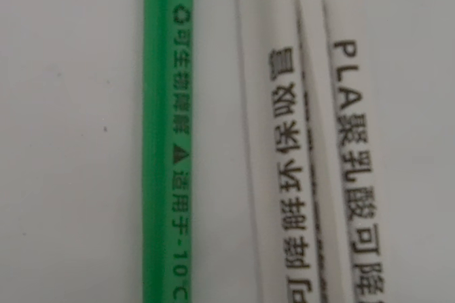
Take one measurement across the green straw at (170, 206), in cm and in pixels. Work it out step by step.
True size ≈ 1.1 cm
Opposite edges: (142, 206), (191, 207)
Size in pixels = √((191 − 142)² + (207 − 206)²) = 49 px
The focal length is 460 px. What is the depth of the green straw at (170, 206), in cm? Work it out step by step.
Distance = focal length × true size ÷ size in pixels = 460 × 1.1 ÷ 49 = 10.3 cm
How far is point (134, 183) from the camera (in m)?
0.102
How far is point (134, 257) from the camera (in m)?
0.101
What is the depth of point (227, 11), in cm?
10.3
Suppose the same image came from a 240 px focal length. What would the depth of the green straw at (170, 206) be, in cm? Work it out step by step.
Distance = focal length × true size ÷ size in pixels = 240 × 1.1 ÷ 49 = 5.4 cm
